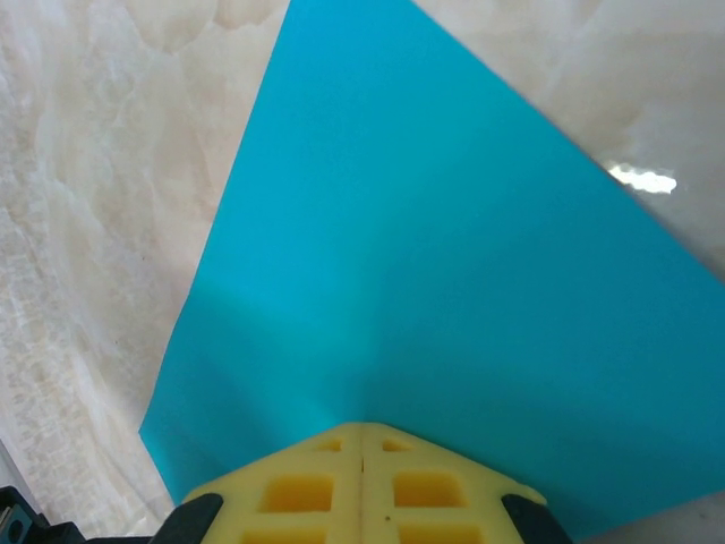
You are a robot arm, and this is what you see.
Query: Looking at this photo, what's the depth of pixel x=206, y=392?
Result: 13.4 cm
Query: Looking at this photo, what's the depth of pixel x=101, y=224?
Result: 16.1 cm
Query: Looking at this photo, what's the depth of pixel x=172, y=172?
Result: 12.0 cm
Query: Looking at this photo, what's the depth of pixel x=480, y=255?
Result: 6.7 cm
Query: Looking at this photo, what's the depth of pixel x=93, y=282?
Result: 17.9 cm
